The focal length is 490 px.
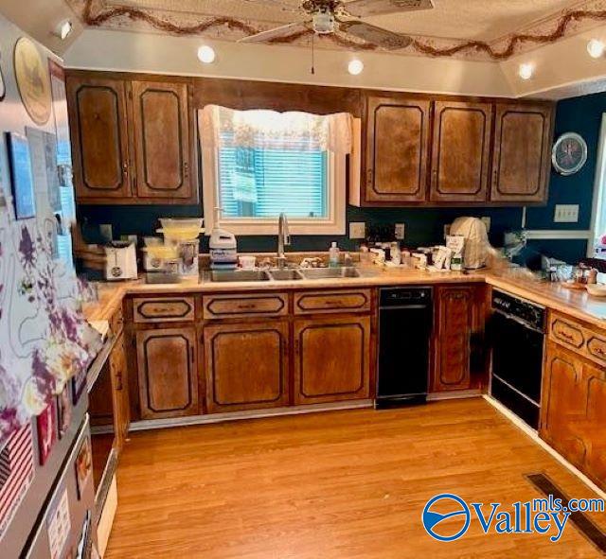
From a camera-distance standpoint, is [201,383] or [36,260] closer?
[36,260]

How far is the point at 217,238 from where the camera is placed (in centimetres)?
325

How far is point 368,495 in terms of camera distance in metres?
2.39

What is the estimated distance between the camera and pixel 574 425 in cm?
254

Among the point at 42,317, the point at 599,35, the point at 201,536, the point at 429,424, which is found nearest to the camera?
the point at 42,317

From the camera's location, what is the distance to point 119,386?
2.58 meters

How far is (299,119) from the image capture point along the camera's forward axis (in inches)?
134

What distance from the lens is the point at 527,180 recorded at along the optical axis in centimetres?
352

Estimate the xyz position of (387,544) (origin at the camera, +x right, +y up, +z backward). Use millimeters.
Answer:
(358, -1120, -2072)

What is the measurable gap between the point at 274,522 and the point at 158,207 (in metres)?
2.11

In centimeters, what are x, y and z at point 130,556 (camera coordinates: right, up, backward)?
(-70, -112, -198)

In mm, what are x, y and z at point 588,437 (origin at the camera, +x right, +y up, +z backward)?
(1420, -786, -2439)

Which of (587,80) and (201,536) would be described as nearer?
(201,536)

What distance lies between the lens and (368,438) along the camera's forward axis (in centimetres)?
292

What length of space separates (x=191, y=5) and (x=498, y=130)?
215 centimetres

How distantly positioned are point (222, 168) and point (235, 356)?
1330 millimetres

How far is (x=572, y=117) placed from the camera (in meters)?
3.78

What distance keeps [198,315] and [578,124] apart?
3.21 m

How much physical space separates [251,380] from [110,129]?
1737 millimetres

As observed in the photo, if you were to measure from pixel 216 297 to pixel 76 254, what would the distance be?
865mm

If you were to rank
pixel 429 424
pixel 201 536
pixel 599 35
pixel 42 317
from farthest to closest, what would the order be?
pixel 429 424 > pixel 599 35 > pixel 201 536 > pixel 42 317

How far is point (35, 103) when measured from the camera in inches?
39.7

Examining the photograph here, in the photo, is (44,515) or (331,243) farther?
(331,243)
